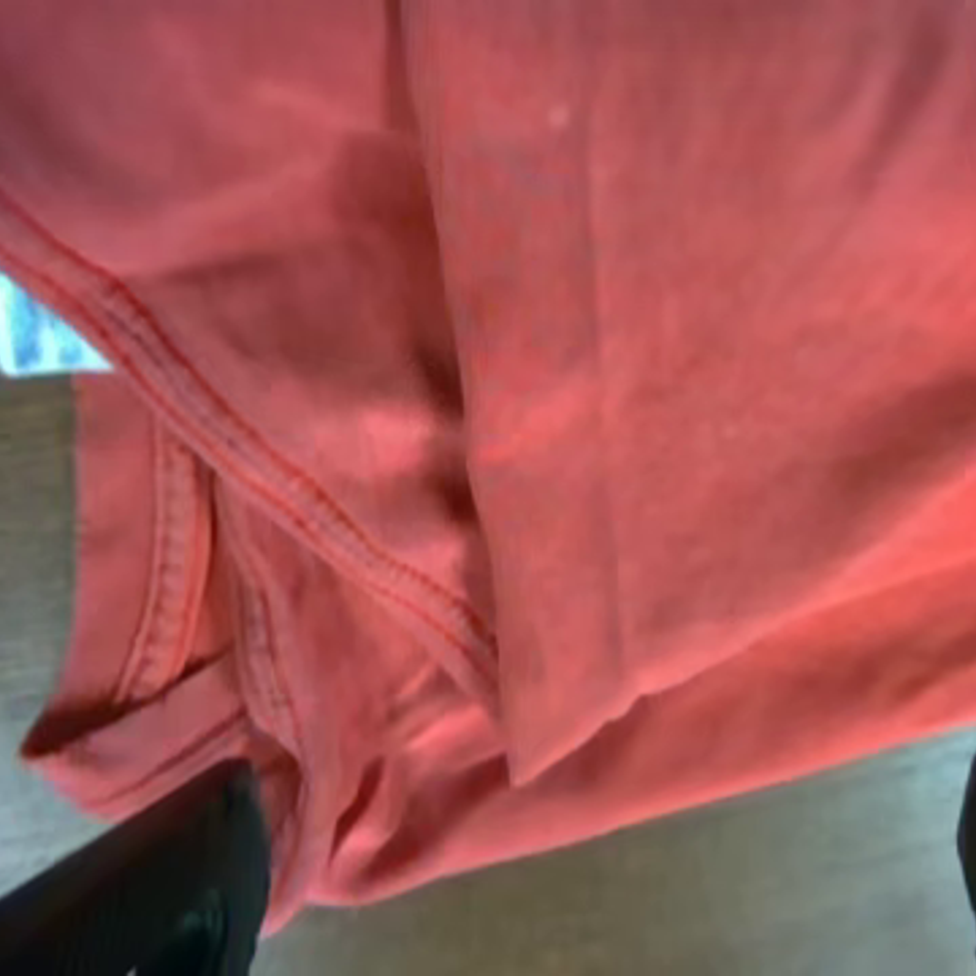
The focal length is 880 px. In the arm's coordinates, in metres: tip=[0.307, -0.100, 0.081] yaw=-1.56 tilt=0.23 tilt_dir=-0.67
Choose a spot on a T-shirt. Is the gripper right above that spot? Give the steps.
T-shirt: at (784, 380)
Where the gripper would land: (563, 572)
Offset right in the image ~ 0.040 m
Offset up in the image ~ 0.034 m
Image right, in the arm's axes = (cos(yaw), sin(yaw)) = (cos(-1.56), sin(-1.56)) = (0.011, -1.000)
Image up, in the arm's axes = (-sin(yaw), cos(yaw)) = (1.000, 0.011)
Move = offset right * image right + offset up * image up = 0.040 * (0.011, -1.000) + 0.034 * (1.000, 0.011) = (0.034, -0.040) m
Goal = tip + move = (0.307, -0.100) + (0.034, -0.040) = (0.341, -0.140) m
Length of the move = sqrt(0.034**2 + (-0.040)**2) = 0.052 m
Lined up (within 0.02 m)? 0.052 >= 0.02, so no
